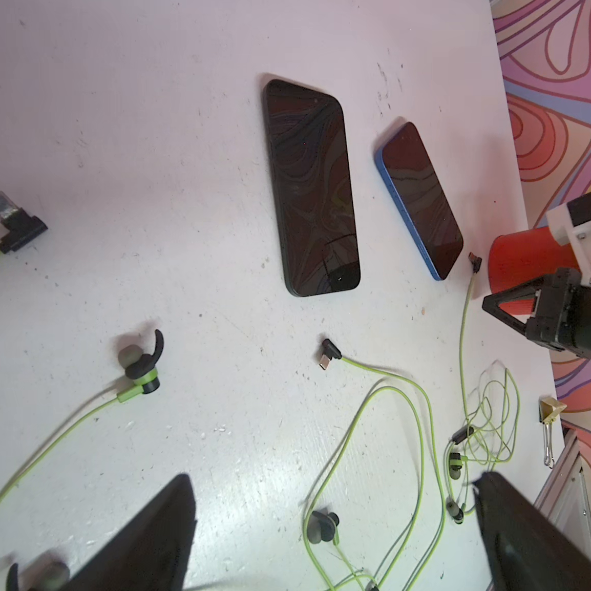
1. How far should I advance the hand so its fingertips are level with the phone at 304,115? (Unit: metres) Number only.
0.234
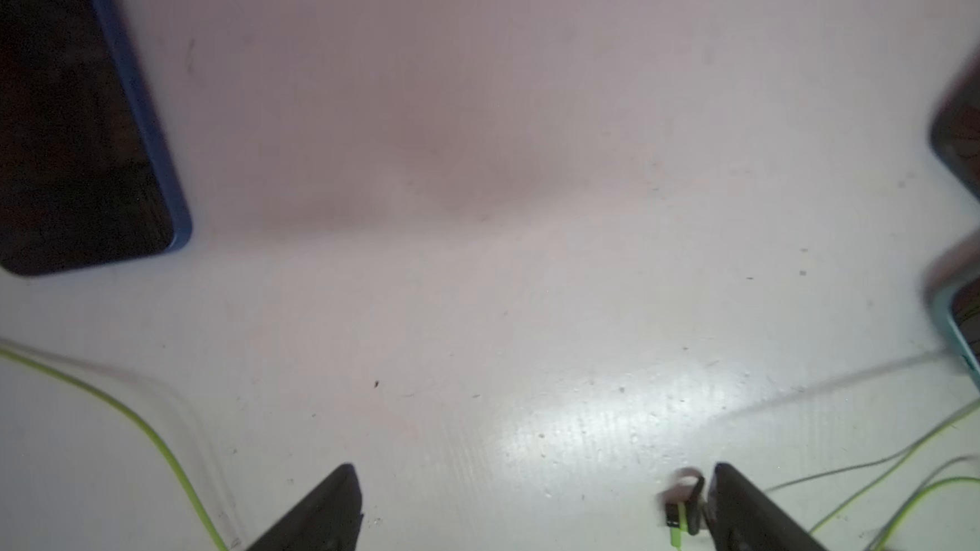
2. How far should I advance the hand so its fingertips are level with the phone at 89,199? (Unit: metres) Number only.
0.077
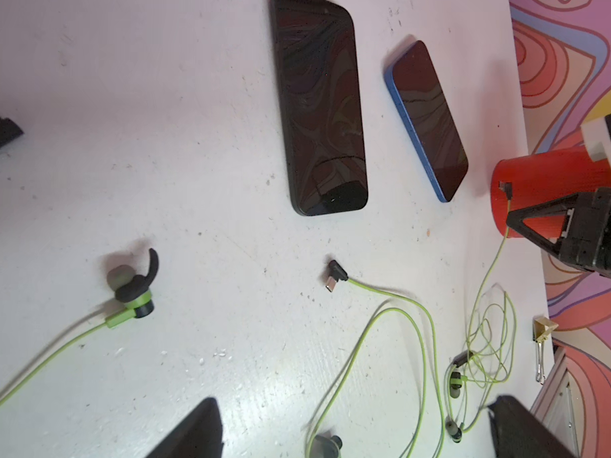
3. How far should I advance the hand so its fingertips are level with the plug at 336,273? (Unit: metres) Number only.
0.151
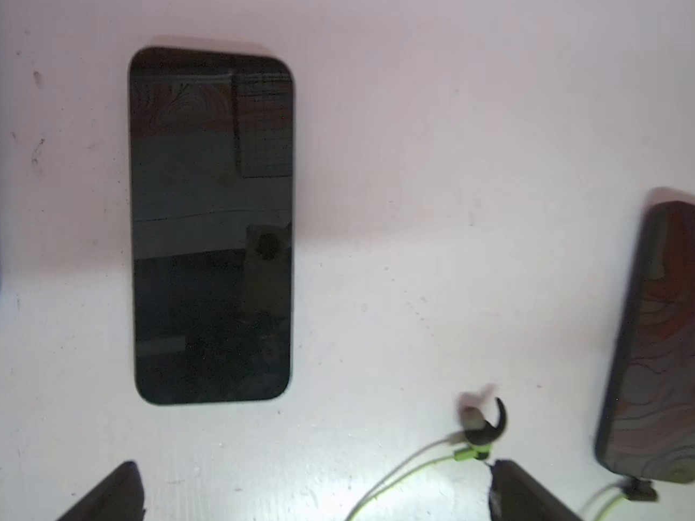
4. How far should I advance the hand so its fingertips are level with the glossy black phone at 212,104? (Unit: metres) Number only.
0.112
